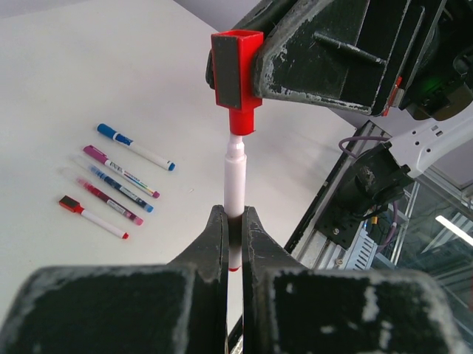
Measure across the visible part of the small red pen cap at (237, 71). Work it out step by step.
Actual size ≈ 3.3 cm
Edge pixels: (237, 30), (237, 134)
Size in the image = 134 - 30 = 104 px
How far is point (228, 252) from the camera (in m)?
0.087
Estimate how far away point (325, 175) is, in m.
0.598
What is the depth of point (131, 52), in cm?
62.3
